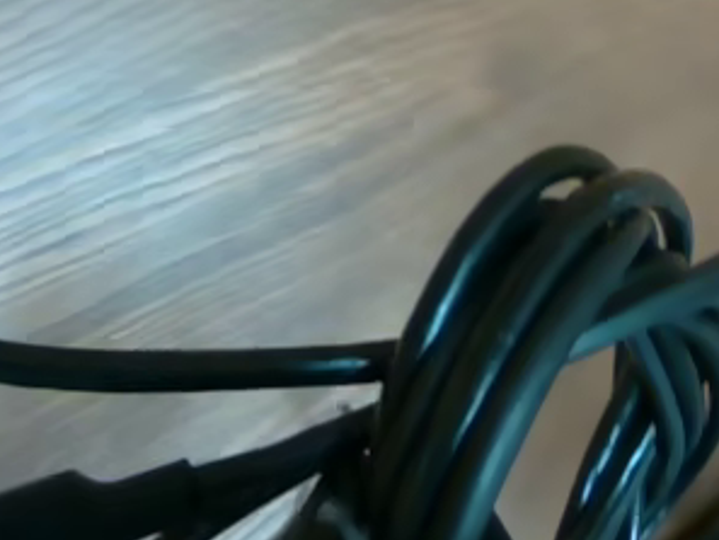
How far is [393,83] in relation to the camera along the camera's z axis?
16.94 inches

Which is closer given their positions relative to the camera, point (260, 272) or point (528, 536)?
point (260, 272)

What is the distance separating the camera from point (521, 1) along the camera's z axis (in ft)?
1.496

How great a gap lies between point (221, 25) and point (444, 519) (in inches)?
14.36

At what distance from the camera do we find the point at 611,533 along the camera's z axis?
0.490 ft

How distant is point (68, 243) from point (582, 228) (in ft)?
1.090

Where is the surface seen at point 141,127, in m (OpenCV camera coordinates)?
(-0.106, -0.070, 0.389)

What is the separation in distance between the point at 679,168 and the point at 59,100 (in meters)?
0.368

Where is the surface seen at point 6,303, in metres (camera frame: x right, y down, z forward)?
(-0.160, 0.015, 0.372)

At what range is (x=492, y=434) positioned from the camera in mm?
79

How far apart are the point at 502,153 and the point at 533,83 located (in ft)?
0.160

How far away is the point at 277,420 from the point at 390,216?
0.123 m

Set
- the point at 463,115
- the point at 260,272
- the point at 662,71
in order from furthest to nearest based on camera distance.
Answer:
1. the point at 662,71
2. the point at 463,115
3. the point at 260,272

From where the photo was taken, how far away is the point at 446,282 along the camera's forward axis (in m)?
0.088

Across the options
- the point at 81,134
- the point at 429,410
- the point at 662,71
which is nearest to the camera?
the point at 429,410

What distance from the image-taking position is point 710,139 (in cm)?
50.2

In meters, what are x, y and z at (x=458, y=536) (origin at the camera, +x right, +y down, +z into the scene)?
(0.009, 0.025, 0.075)

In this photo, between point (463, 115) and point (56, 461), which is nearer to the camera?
point (56, 461)

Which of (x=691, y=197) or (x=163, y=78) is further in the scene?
(x=691, y=197)

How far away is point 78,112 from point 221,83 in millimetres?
70

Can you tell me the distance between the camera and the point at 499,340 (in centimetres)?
8.3

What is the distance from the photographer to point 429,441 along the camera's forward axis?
0.081m

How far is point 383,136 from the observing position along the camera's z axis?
42.9 cm
